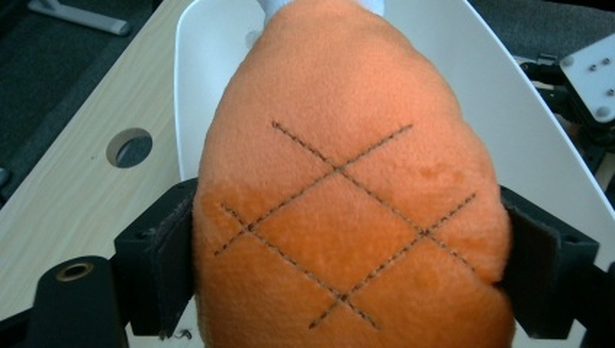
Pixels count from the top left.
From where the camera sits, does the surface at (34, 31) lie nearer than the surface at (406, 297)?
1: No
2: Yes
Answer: 1
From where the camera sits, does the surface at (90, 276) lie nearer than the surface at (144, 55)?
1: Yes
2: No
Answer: 1
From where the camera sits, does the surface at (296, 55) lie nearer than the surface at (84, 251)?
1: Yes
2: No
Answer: 1
